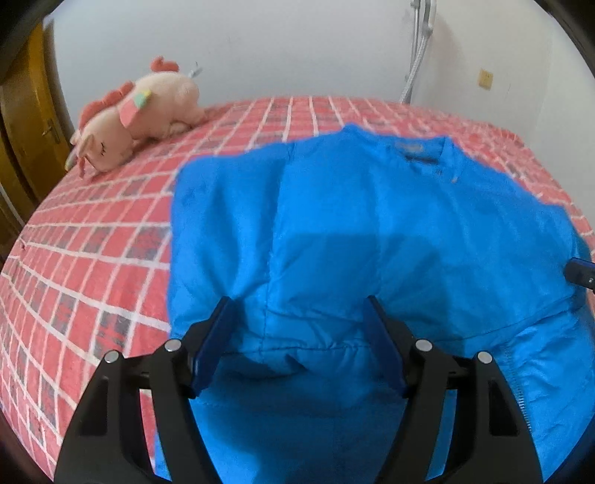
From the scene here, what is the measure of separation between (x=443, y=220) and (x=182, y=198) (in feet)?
0.600

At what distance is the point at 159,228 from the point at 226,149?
160 millimetres

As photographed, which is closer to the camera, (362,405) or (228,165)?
(362,405)

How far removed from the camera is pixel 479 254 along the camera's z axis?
12.0 cm

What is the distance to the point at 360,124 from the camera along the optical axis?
353 mm

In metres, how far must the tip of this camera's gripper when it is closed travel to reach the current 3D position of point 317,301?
0.021

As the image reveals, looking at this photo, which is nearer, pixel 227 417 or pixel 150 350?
pixel 227 417

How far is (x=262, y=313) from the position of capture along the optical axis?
0.112 metres

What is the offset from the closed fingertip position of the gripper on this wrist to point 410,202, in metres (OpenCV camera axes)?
(0.077, -0.064, 0.013)

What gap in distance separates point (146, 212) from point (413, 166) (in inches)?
12.25

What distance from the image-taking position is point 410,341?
7.5 centimetres

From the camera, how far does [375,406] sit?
0.290 feet

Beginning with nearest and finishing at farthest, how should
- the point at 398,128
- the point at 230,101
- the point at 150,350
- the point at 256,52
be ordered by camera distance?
the point at 150,350, the point at 398,128, the point at 256,52, the point at 230,101

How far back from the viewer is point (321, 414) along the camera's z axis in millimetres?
89

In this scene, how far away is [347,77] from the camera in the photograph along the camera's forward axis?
0.722 meters

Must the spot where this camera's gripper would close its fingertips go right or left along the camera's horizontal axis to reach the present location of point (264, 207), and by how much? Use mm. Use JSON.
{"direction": "left", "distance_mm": 21}

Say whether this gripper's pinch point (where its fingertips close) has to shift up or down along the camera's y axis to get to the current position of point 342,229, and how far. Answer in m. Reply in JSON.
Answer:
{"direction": "up", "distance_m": 0.044}

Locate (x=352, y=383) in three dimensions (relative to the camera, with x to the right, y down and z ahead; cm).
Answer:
(2.6, 6.9, 9.6)

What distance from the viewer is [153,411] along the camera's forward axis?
94 millimetres

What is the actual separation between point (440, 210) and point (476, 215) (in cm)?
3.9

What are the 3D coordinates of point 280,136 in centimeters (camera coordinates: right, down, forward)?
(-2.9, -16.6, 32.1)

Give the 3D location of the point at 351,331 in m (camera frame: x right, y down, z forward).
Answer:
(0.027, 0.044, 0.107)

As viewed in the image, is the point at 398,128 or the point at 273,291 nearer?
the point at 273,291

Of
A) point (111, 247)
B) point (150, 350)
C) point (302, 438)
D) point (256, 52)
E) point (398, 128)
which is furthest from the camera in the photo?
point (256, 52)

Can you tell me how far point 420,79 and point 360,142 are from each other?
2.810ft

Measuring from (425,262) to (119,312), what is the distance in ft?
0.747

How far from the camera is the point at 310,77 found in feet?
2.419
